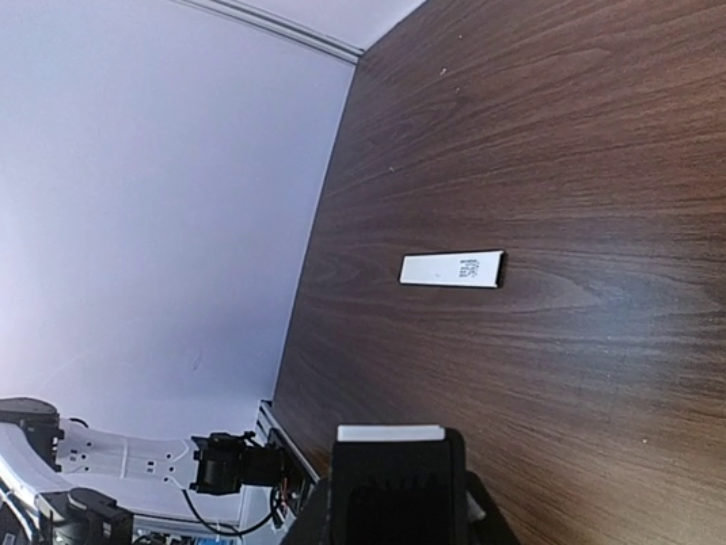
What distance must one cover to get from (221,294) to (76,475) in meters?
0.47

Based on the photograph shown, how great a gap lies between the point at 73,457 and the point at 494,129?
60.7cm

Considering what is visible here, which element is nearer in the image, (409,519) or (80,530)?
(409,519)

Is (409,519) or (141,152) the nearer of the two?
(409,519)

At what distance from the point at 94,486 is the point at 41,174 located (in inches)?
23.12

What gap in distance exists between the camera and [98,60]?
2.306 ft

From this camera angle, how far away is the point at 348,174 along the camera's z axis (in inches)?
28.54

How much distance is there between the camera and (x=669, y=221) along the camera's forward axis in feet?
0.72

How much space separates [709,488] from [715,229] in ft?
0.44

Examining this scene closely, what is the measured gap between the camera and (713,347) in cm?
18.1

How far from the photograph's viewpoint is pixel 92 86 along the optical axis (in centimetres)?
70.3

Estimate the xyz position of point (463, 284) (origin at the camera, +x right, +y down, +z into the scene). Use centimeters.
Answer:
(8.5, 1.0, 38.3)

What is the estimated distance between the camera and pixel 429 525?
0.227 feet

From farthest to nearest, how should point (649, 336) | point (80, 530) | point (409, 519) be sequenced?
point (80, 530) > point (649, 336) > point (409, 519)

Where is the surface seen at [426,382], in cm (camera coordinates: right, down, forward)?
(5.6, 9.9, 40.2)

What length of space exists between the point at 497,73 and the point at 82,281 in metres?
0.74

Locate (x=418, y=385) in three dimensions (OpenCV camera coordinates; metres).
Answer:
(0.050, 0.104, 0.412)

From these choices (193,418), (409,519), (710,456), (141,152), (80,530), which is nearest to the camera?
(409,519)

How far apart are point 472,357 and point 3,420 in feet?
1.67

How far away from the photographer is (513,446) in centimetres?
29.1

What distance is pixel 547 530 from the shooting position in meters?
0.24

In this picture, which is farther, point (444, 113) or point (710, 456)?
point (444, 113)

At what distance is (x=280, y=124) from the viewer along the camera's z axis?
850 millimetres
